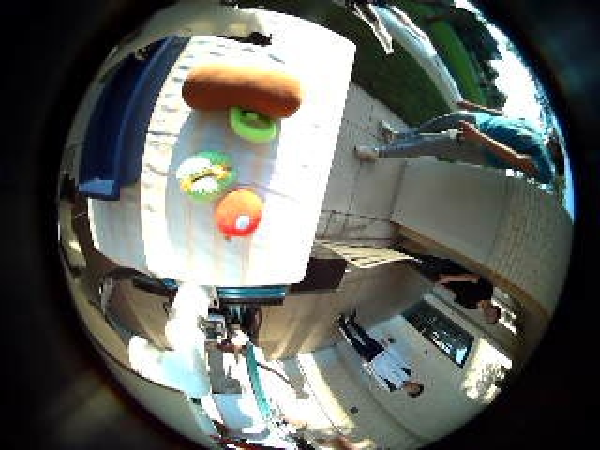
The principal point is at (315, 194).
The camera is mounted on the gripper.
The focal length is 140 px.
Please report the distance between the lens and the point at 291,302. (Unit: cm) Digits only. 131.5
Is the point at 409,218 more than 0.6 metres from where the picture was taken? Yes
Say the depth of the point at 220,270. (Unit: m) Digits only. 0.267
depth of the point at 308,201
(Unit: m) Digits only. 0.313
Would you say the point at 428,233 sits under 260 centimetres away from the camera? Yes
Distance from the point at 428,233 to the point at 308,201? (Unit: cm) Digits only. 142.0
